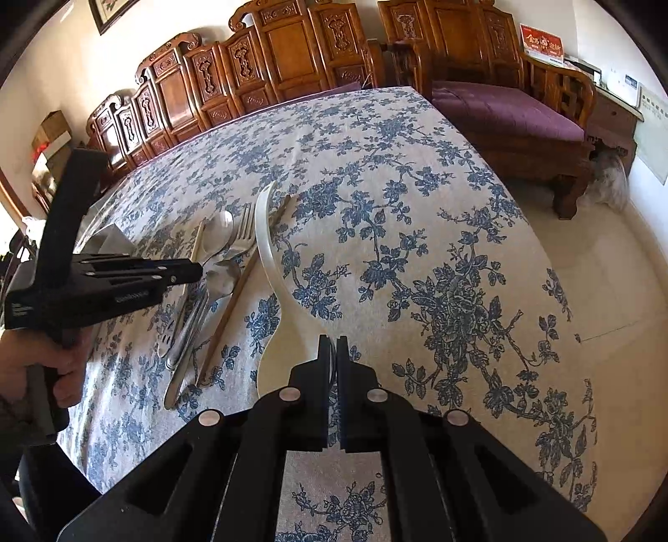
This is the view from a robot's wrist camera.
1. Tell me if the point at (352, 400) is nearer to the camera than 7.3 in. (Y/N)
Y.
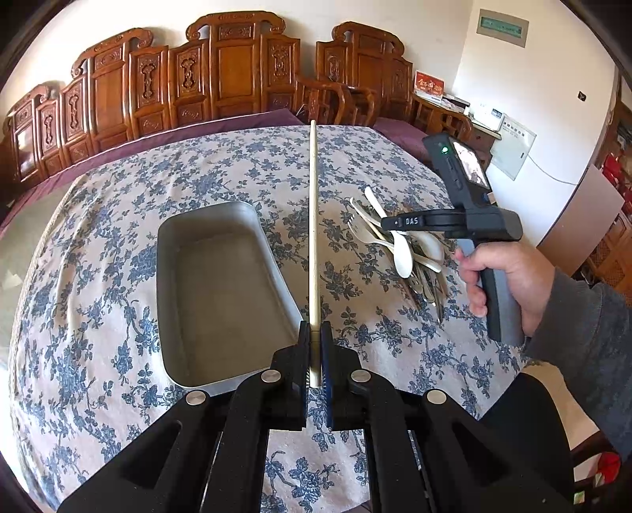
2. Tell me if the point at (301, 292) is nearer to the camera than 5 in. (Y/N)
N.
